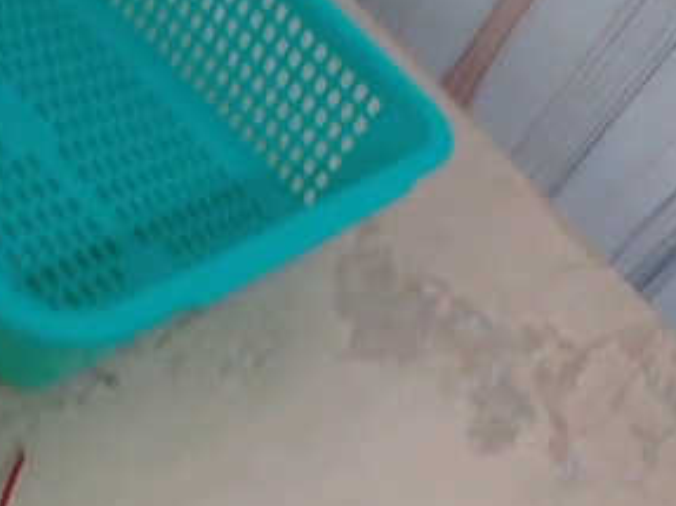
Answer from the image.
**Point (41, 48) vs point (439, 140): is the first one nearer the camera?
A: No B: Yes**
A

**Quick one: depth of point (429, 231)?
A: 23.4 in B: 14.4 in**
A

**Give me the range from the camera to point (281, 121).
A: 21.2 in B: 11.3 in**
A

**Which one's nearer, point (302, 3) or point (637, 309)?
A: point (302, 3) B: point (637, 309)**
A

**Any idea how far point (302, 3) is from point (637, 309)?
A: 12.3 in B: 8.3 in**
A

